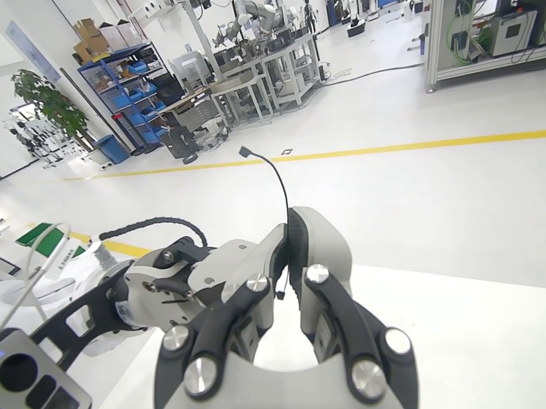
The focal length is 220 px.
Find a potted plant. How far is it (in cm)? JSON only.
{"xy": [33, 88], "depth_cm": 428.3}
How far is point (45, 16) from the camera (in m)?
3.914
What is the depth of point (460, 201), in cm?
132.4
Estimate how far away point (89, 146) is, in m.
5.389
